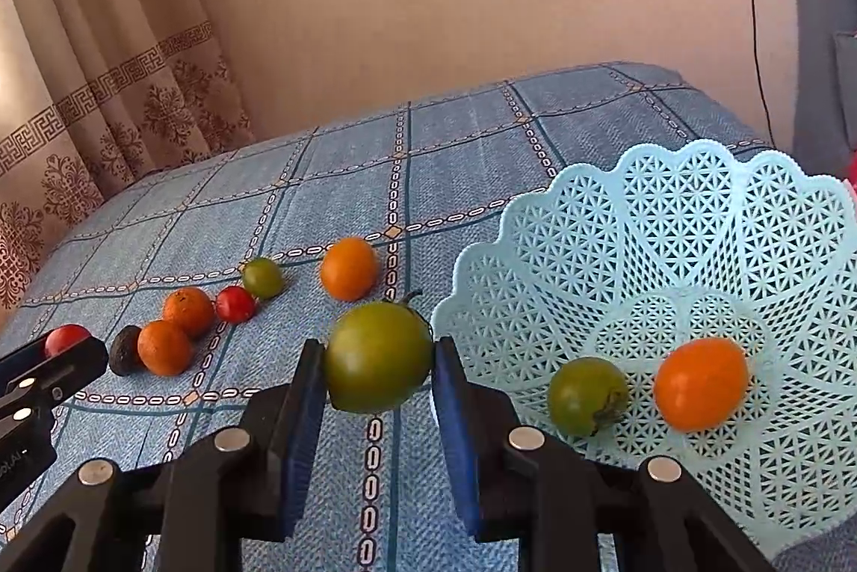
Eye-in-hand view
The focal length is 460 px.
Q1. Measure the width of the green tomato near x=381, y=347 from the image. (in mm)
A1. About 27 mm

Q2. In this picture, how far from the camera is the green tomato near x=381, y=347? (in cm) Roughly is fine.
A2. About 11 cm

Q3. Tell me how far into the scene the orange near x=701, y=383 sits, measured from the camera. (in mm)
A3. About 137 mm

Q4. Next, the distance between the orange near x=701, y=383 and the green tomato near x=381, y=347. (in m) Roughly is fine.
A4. About 0.13 m

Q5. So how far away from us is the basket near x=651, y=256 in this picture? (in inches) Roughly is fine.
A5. About 9 in

